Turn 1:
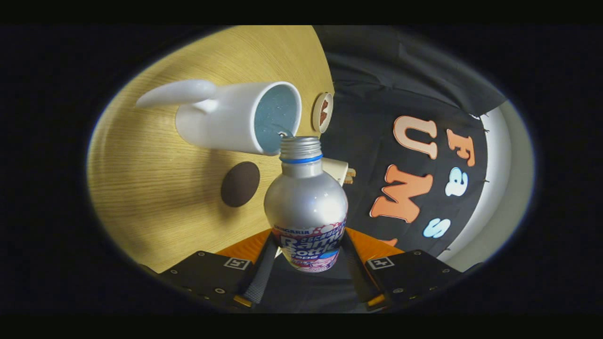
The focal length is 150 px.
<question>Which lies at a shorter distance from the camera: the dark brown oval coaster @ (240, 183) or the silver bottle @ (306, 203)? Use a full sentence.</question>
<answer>Weighing the dark brown oval coaster @ (240, 183) against the silver bottle @ (306, 203) for camera distance, the nearer is the silver bottle.</answer>
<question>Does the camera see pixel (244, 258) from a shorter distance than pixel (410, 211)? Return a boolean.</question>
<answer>True</answer>
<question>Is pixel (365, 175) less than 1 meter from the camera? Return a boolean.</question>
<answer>True</answer>
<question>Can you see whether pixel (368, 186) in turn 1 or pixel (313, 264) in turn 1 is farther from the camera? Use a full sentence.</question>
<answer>Looking at pixel (368, 186) in turn 1 and pixel (313, 264) in turn 1, the one further back is pixel (368, 186) in turn 1.</answer>
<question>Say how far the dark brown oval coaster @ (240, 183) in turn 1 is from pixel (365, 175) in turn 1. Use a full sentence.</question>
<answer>In the real scene, the dark brown oval coaster @ (240, 183) in turn 1 and pixel (365, 175) in turn 1 are separated by 0.677 meters, point to point.</answer>
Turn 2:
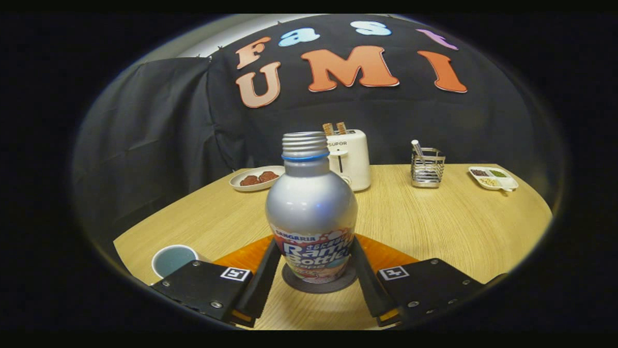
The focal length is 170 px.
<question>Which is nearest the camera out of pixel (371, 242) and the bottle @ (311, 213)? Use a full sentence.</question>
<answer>In the comparison between pixel (371, 242) and the bottle @ (311, 213), the closer to the camera is the bottle @ (311, 213).</answer>
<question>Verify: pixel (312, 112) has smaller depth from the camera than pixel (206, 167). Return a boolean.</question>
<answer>True</answer>
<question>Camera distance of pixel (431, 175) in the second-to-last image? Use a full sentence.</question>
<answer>The range from the camera to pixel (431, 175) in the second-to-last image is 0.664 meters.</answer>
